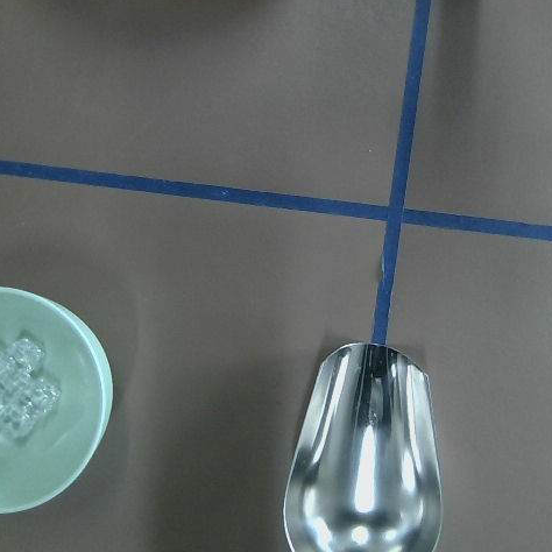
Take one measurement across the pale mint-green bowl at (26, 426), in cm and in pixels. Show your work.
Physical span ≈ 13.2 cm
Endpoints: (26, 292), (26, 508)
Span in pixels = 508 - 292 = 216 px
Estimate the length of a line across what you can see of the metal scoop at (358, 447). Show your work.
Physical span ≈ 9.0 cm
Endpoints: (297, 447), (436, 447)
Span in pixels = 436 - 297 = 139 px
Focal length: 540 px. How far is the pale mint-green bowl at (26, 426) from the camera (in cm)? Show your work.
Distance from the camera = focal length × physical span / span in pixels = 540 × 13.2 / 216 = 33.0 cm
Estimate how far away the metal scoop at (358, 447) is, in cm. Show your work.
Distance from the camera = focal length × physical span / span in pixels = 540 × 9.0 / 139 = 35.0 cm
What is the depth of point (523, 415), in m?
0.361
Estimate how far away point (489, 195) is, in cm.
36.3
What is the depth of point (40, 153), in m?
0.375
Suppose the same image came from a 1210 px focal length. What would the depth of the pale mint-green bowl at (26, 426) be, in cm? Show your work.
Distance from the camera = focal length × physical span / span in pixels = 1210 × 13.2 / 216 = 73.9 cm
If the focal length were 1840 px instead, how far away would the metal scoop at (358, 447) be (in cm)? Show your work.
Distance from the camera = focal length × physical span / span in pixels = 1840 × 9.0 / 139 = 119.1 cm
